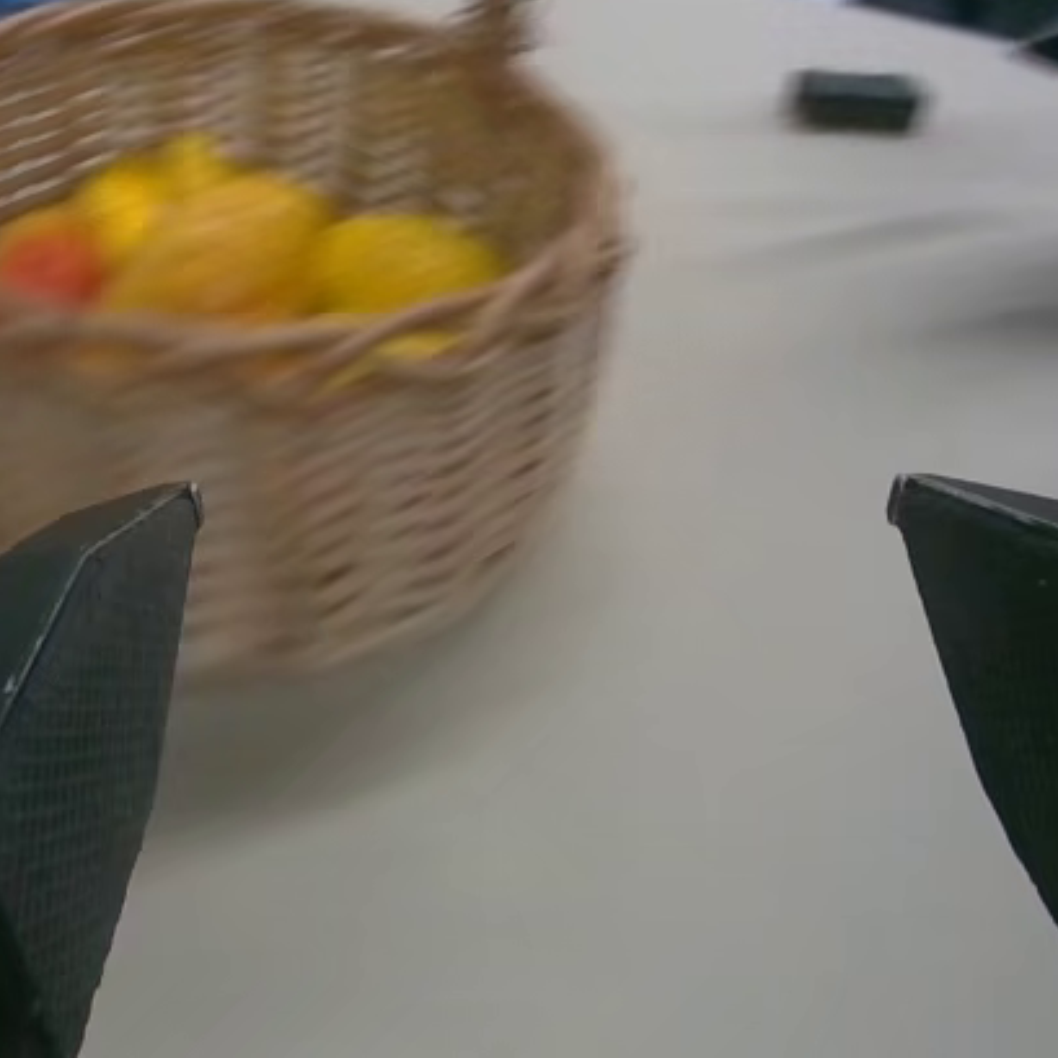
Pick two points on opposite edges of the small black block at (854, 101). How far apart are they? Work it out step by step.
True size ~ 7.5 cm
Edges: (786, 98), (926, 105)
Size in pixels = sqrt((926 - 786)**2 + (105 - 98)**2) = 140 px
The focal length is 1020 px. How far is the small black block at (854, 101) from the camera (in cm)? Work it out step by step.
Depth = focal length * true size / size in pixels = 1020 * 7.5 / 140 = 54.6 cm
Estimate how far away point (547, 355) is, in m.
0.209
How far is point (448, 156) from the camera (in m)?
0.349
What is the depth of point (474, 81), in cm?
33.0
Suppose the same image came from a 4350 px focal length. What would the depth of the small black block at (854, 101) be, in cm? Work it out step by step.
Depth = focal length * true size / size in pixels = 4350 * 7.5 / 140 = 233.0 cm
